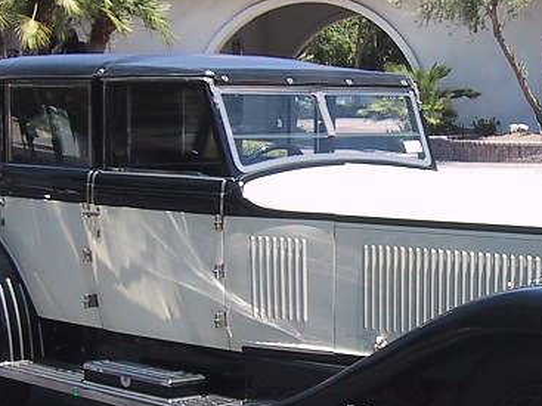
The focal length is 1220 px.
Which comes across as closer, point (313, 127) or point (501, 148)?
point (313, 127)

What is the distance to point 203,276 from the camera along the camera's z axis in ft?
17.8

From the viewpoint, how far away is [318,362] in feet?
16.6

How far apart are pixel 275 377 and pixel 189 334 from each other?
1.65ft

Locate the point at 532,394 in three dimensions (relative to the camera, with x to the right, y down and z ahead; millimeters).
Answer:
(890, 656, 4088)

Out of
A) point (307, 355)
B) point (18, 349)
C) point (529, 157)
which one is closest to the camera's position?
point (307, 355)

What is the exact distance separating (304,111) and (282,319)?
107 centimetres

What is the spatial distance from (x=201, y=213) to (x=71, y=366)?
1.13m

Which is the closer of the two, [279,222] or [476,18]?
[279,222]

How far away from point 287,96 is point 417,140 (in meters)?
0.80

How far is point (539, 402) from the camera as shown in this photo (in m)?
4.08

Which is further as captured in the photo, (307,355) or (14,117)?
(14,117)

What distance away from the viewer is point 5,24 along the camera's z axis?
60.2 feet

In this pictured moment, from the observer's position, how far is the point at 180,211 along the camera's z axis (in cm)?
548

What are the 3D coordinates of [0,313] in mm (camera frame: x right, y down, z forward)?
(-1293, 535, 6026)

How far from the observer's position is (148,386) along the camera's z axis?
5352 mm

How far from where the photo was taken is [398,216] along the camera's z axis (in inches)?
189

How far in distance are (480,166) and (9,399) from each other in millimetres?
14808

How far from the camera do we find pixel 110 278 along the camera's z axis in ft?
19.2

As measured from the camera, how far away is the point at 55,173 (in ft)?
20.0

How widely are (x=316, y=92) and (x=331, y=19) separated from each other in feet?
76.2

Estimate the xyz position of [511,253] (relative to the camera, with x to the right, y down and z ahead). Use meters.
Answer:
(0.89, 0.18, 4.45)

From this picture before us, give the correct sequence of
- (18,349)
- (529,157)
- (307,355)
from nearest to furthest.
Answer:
(307,355)
(18,349)
(529,157)
